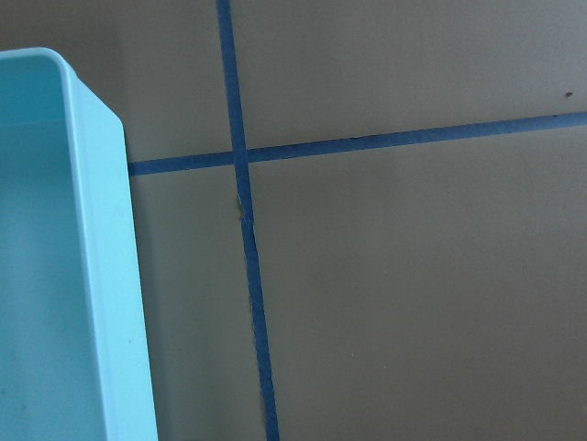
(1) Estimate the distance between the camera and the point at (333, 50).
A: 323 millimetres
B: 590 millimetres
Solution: A
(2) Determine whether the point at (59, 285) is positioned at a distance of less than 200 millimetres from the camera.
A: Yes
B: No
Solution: B
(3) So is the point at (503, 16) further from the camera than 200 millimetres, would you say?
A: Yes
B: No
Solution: A
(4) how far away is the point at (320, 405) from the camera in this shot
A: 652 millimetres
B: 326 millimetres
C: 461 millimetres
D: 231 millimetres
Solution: B
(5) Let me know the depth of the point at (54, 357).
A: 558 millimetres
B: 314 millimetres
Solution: B
